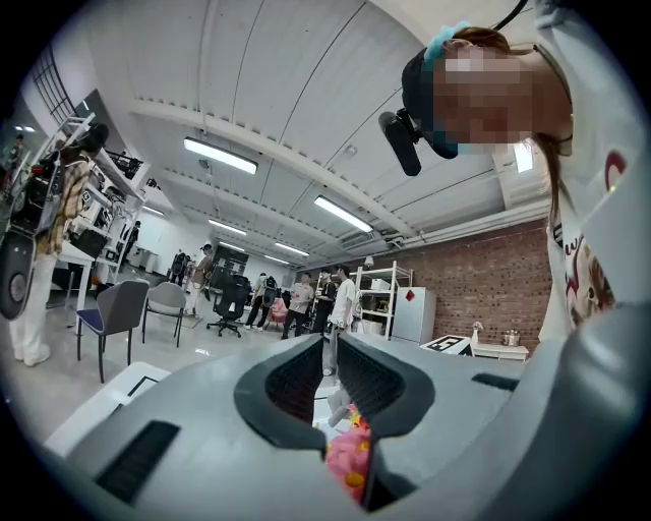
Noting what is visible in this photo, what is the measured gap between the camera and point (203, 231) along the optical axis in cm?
460.1

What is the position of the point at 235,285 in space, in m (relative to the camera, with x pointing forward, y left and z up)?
(2.511, 1.667, -0.478)

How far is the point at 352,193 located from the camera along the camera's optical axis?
7.885 ft

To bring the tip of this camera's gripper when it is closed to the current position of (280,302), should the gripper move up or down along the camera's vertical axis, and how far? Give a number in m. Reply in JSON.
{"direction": "down", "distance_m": 1.190}

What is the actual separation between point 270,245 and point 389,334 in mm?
4620

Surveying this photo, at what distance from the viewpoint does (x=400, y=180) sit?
6.881ft

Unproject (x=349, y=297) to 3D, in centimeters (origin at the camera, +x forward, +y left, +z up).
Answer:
(221.5, -31.6, -57.1)

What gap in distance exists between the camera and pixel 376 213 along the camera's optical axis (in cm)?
271.5

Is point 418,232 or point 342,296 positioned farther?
point 418,232

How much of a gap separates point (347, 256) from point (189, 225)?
5.828 m

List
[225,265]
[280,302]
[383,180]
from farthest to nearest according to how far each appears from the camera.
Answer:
[225,265], [280,302], [383,180]

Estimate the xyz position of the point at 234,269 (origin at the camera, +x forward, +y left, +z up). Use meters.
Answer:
(5.182, 3.462, -0.377)

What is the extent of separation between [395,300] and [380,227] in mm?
1713

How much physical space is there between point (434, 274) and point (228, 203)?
5268 millimetres

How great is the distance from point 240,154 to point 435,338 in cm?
466.6

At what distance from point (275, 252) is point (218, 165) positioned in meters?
3.506

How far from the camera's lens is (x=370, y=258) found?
11.884ft

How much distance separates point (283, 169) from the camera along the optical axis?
2356mm

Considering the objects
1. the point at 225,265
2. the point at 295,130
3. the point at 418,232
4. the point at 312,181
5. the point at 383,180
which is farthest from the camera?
the point at 225,265

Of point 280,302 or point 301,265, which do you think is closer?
point 280,302

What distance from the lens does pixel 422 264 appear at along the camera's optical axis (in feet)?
9.744

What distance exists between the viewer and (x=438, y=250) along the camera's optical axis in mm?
2725

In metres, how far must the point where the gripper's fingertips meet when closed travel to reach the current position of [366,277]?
3.900

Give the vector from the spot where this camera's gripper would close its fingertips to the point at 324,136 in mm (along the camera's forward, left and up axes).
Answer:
(1561, 46, 1624)

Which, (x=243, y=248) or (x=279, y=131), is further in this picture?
(x=243, y=248)

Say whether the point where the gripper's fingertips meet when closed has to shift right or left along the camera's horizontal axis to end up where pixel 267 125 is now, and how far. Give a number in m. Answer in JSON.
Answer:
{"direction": "left", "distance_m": 0.808}

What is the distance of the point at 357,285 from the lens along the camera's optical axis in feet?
11.710
